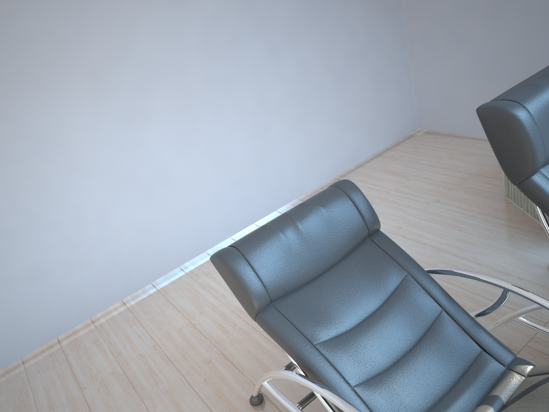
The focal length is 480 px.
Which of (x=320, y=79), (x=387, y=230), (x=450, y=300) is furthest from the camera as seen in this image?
(x=320, y=79)

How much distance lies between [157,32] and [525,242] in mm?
2764

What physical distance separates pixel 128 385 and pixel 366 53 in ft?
11.0

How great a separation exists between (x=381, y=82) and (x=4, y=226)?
3393 millimetres

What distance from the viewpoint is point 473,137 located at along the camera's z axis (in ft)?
14.8

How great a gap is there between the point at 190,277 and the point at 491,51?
3.09 metres

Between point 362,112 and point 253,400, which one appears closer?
point 253,400

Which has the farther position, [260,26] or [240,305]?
[260,26]

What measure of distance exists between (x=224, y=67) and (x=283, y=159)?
934 millimetres

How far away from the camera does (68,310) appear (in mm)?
3326

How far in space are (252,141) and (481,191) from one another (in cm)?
183

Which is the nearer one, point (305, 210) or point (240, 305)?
point (305, 210)

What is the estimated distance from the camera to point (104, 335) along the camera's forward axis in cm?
327

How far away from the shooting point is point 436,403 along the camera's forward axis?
1.74 m

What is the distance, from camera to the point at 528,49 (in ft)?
12.2

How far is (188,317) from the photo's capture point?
3.20 meters

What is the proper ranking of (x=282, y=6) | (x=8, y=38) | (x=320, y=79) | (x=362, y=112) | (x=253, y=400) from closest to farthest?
1. (x=253, y=400)
2. (x=8, y=38)
3. (x=282, y=6)
4. (x=320, y=79)
5. (x=362, y=112)

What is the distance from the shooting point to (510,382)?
1.73 m

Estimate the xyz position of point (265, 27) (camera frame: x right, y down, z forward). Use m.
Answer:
(-0.07, -1.39, 3.69)

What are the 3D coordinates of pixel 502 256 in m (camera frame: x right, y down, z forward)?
(1.39, 0.31, 2.91)

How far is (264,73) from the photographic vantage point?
12.4 feet

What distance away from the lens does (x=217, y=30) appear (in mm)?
3481

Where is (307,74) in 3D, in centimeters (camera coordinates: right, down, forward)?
(28, -111, 403)
